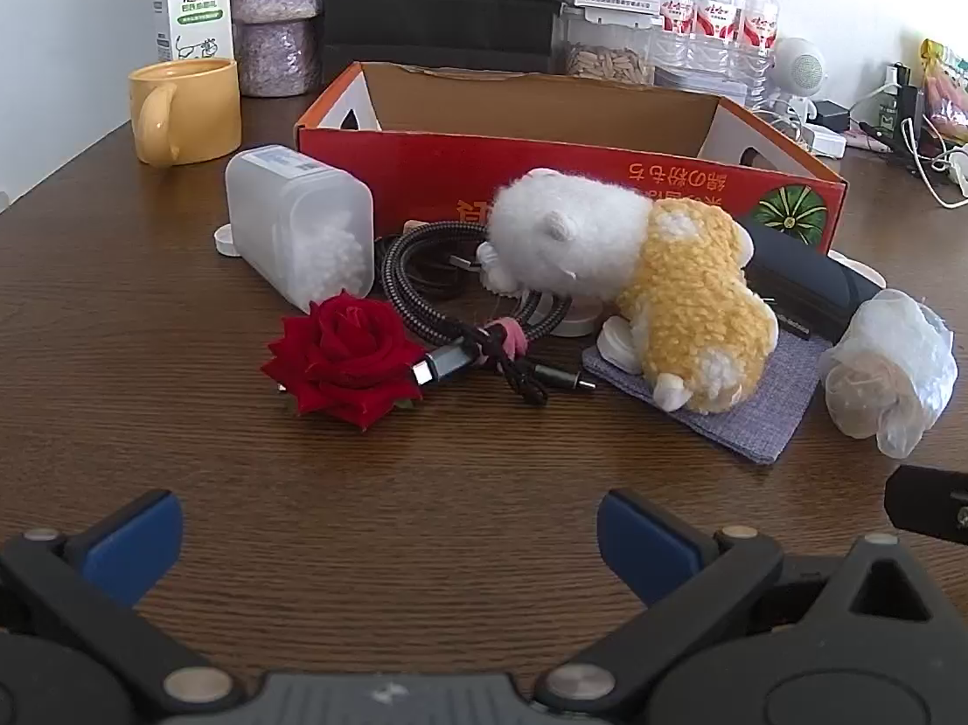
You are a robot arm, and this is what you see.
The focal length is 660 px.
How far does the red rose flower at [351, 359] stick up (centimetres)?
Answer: 4
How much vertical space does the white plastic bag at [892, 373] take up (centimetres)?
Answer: 6
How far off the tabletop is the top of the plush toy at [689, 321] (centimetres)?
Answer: 7
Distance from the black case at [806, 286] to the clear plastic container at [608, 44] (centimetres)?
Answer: 50
